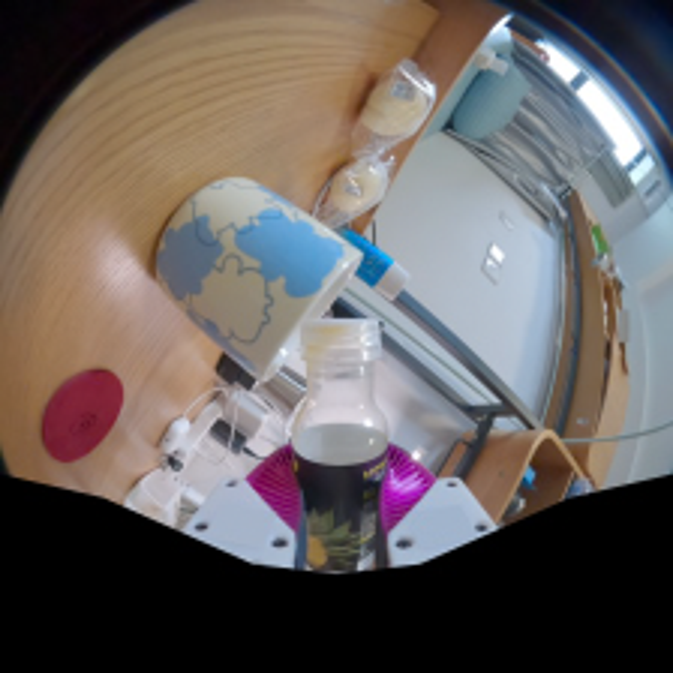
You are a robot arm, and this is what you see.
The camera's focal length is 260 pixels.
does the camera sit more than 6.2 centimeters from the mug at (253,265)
yes
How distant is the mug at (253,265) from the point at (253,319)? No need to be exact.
Best guess: 2 centimeters.
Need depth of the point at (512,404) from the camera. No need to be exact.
Estimated at 42 centimeters.
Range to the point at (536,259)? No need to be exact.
About 91 centimeters.
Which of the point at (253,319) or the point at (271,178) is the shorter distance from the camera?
The point at (253,319) is nearer the lens.
